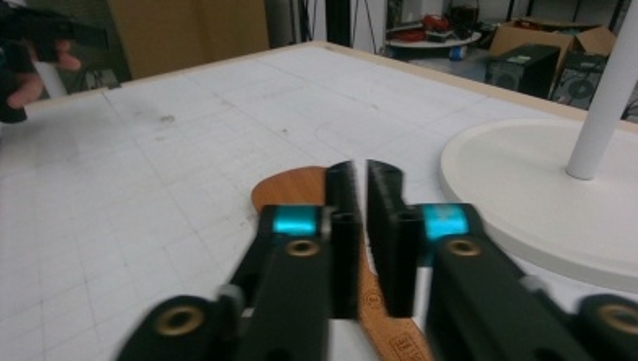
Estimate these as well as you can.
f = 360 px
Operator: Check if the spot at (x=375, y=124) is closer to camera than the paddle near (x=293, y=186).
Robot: No
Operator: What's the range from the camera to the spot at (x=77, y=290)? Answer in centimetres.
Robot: Somewhere near 21.7 centimetres.
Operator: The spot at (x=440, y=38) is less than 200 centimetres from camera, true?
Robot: No
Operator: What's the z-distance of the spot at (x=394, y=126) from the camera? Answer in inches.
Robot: Roughly 14.9 inches.
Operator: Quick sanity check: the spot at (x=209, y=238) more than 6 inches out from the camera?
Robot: Yes
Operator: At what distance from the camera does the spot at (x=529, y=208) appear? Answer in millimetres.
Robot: 231 millimetres or so.
